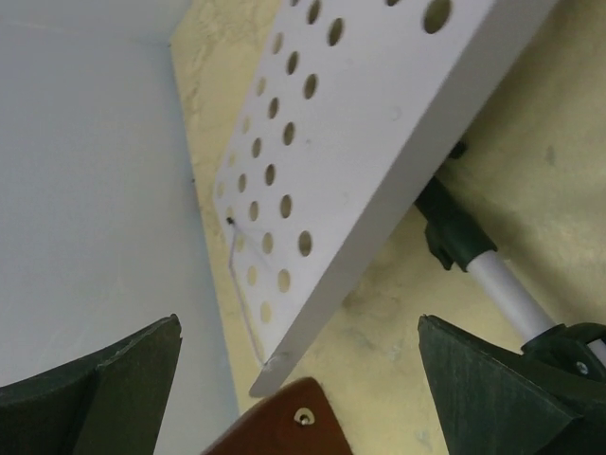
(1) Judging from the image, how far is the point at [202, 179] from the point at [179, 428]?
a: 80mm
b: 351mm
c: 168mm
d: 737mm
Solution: b
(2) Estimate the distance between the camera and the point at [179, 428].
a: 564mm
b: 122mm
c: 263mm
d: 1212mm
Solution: a
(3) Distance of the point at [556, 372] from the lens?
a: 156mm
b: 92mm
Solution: b
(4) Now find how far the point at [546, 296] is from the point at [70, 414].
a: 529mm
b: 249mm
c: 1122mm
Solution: b
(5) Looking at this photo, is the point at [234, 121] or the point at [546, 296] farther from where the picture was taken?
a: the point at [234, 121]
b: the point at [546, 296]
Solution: a
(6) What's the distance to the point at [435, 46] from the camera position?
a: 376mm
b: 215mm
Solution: b
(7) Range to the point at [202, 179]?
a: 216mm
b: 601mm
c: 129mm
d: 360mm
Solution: b
